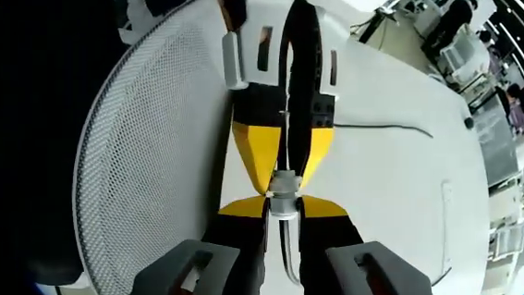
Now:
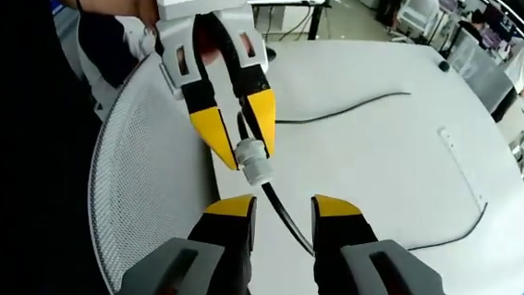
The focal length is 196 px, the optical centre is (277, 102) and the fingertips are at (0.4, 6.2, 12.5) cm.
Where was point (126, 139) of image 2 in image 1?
[149, 74]
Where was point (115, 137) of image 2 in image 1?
[138, 69]
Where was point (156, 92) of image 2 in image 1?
[198, 35]
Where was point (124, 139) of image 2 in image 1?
[147, 74]
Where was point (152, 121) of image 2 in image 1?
[185, 62]
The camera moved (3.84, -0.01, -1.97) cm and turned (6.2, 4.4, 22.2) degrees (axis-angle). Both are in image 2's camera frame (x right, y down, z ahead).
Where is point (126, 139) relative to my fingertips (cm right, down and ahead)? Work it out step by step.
Same point in image 1: (149, 74)
Lens distortion: too large to triangulate
Depth ≈ 19.3 cm
Right of the camera ≈ -19.3 cm
Down from the camera ≈ 4.7 cm
From the fingertips = (right, down, depth) − fingertips = (-19.3, 4.7, 19.3) − (0.4, 6.2, 12.5) = (-19.7, -1.5, 6.8) cm
Between the fingers? no
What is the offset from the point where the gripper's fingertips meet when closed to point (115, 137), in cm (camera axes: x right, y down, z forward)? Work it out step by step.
Same point in image 1: (138, 69)
Lens distortion: too large to triangulate
Depth ≈ 17.7 cm
Right of the camera ≈ -19.7 cm
Down from the camera ≈ 4.3 cm
From the fingertips = (right, down, depth) − fingertips = (-19.7, 4.3, 17.7) − (0.4, 6.2, 12.5) = (-20.1, -1.9, 5.2) cm
Between the fingers? no
